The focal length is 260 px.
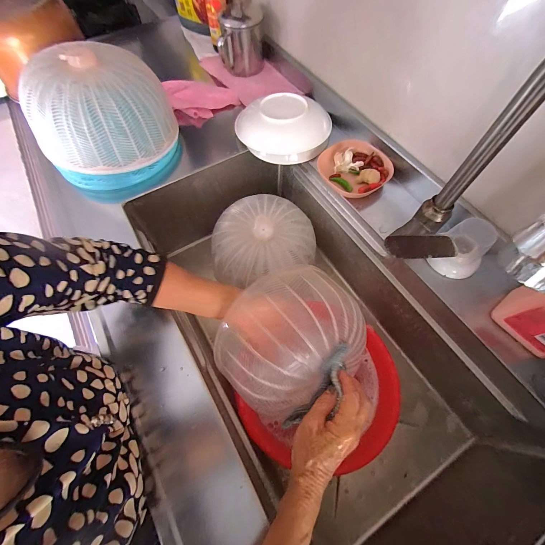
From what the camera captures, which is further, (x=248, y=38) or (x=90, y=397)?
(x=248, y=38)

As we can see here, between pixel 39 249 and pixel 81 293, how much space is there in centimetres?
6.1

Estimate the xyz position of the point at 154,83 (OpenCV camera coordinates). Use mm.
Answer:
(-209, -334, 468)

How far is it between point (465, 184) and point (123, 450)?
49.7cm

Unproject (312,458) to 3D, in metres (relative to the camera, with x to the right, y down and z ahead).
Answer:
(0.043, 0.197, 0.281)

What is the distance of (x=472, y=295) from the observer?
0.421 metres

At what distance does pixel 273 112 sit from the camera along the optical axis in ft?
1.798

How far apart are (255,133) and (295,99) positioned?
4.62 inches

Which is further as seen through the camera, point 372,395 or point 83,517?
point 372,395

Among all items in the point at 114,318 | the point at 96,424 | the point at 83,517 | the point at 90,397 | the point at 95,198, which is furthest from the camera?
the point at 95,198

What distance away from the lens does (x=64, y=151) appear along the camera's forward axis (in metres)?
0.454

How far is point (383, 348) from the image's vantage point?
0.486 meters

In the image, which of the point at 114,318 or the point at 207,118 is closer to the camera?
the point at 114,318

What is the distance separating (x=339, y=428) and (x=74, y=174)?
1.934 ft

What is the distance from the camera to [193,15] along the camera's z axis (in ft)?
2.449

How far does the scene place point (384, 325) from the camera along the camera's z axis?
579 mm

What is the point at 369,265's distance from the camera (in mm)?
530

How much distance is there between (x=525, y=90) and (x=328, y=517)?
625 millimetres

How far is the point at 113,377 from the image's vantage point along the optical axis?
32.9 centimetres

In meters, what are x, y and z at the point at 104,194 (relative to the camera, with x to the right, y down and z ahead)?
(-0.331, -0.155, 0.522)

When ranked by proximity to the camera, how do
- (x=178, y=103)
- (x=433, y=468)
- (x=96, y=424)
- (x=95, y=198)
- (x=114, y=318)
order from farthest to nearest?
1. (x=178, y=103)
2. (x=95, y=198)
3. (x=433, y=468)
4. (x=114, y=318)
5. (x=96, y=424)

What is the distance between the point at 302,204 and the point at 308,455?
52.7 cm

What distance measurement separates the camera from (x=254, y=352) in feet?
1.109
